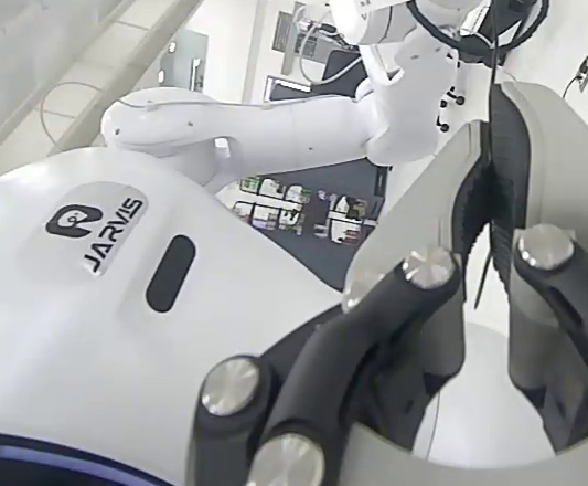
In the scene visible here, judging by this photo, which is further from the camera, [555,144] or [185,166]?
[185,166]

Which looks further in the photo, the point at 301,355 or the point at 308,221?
the point at 308,221

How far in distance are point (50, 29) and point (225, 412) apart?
5.634 metres

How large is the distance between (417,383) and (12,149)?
17.569ft

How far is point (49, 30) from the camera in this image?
4.945m

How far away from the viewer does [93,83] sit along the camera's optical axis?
5.194 meters

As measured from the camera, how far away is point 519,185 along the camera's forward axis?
98mm

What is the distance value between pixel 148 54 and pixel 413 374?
19.269 ft

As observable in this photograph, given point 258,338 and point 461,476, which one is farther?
point 258,338

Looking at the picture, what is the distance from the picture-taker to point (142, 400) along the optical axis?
42.3 cm

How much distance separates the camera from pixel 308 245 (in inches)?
145.65

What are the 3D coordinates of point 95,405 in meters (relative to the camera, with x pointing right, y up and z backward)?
(-0.122, -0.101, -0.412)

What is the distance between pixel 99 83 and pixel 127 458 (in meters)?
5.280

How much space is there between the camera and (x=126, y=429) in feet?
1.381

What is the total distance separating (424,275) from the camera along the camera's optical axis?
8.4 centimetres

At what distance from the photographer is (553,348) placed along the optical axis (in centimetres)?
8.3

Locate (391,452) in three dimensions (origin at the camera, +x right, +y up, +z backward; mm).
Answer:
(12, -25, -69)

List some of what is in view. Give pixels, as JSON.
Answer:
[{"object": "thin black zip tie", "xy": [494, 46]}]
